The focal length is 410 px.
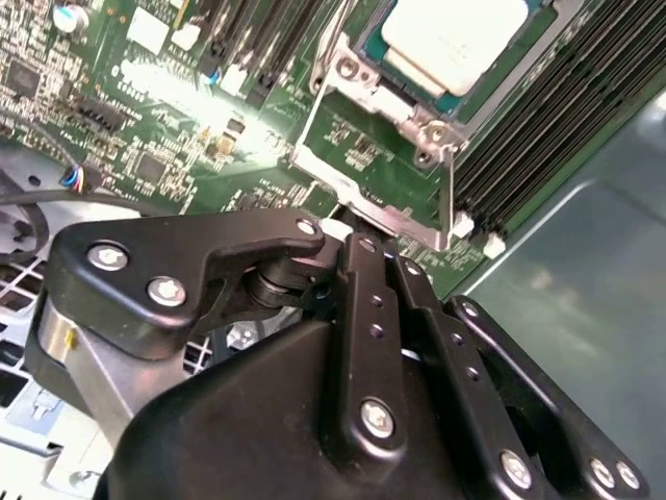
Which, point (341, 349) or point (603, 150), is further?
point (603, 150)

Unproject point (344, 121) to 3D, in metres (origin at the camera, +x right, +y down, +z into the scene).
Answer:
(0.006, -0.054, 0.178)

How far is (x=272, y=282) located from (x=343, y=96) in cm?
9.3

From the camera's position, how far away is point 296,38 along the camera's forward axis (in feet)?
0.52

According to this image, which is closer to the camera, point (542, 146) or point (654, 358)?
point (654, 358)

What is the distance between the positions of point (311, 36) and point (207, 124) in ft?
0.19

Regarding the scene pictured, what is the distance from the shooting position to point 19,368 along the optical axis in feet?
0.57

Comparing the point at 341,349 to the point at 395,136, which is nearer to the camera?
the point at 341,349

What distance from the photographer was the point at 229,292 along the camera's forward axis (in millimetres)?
106

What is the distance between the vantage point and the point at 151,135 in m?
0.18

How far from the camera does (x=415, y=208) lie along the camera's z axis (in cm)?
20.0

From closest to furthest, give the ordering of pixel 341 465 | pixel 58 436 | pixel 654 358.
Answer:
pixel 341 465 → pixel 654 358 → pixel 58 436

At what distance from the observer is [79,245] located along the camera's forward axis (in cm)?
7.2

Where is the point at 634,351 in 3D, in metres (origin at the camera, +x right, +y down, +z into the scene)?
(0.098, 0.034, 0.132)

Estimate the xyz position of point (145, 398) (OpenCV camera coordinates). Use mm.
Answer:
(-30, 25, 66)

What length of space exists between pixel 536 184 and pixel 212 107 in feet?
0.49

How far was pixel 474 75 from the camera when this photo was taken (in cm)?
16.1

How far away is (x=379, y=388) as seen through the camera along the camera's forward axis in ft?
0.23

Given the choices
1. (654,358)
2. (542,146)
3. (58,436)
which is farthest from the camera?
(542,146)

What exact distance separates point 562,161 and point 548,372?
0.305 feet

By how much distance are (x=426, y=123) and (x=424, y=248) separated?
6.6cm

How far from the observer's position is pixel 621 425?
12.4 cm

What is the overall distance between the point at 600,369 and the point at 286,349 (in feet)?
0.39
